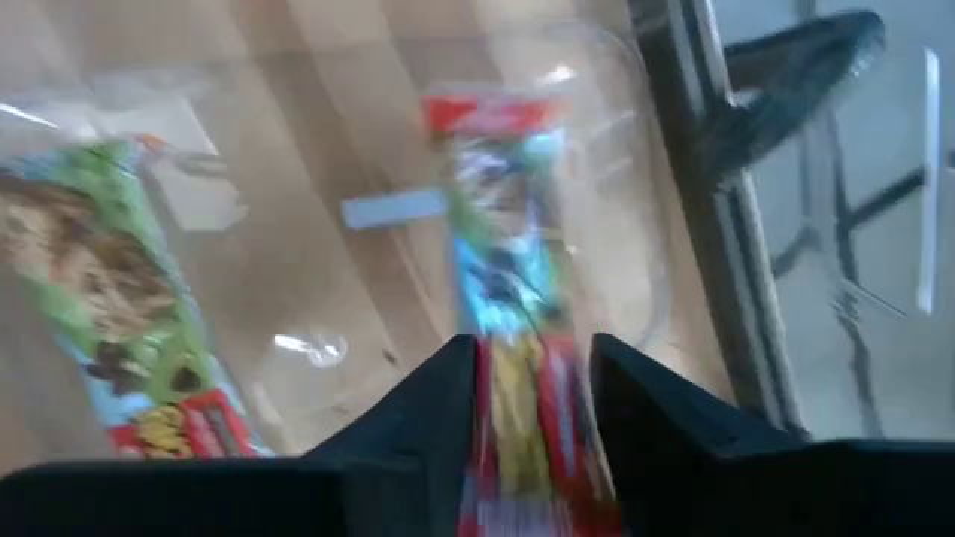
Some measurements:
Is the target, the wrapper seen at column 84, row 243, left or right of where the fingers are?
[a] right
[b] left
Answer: b
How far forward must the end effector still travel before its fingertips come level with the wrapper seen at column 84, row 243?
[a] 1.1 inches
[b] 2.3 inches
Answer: a
